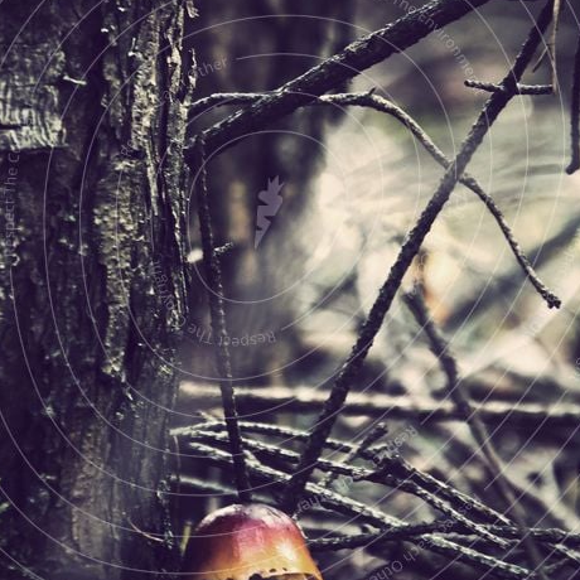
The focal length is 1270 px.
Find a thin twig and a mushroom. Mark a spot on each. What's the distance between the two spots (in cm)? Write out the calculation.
Thin twig: at (404, 264), depth ~ 52.7 cm
Mushroom: at (249, 571), depth ~ 50.3 cm
Offset in the image plane ~ 13.8 cm
Depth offset = 52.7 - 50.3 = 2.4 cm
Total distance = sqrt(offset in the image plane**2 + depth offset**2) = sqrt(13.8**2 + 2.4**2) = 14.0 cm
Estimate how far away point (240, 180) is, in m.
0.747
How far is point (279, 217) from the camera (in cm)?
76.5
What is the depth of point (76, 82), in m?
0.502
